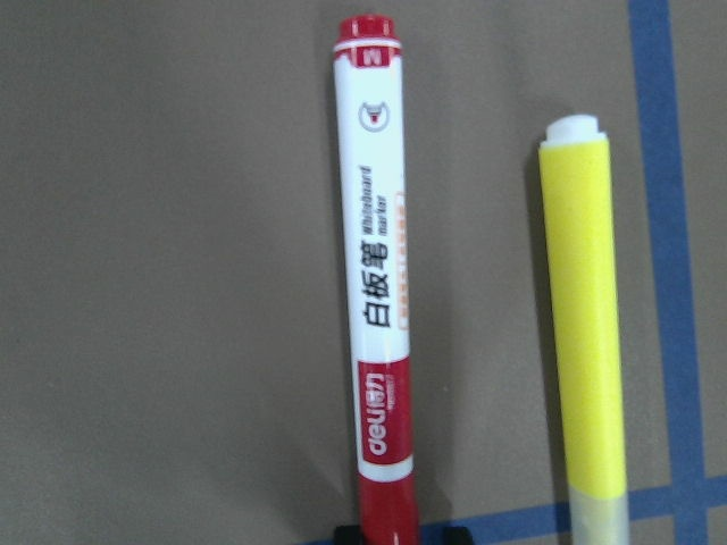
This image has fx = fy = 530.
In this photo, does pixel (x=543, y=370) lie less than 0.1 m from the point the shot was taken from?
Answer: No
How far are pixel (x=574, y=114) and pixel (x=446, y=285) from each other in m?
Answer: I get 0.054 m.
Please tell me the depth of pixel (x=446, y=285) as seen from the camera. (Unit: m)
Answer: Around 0.142 m.
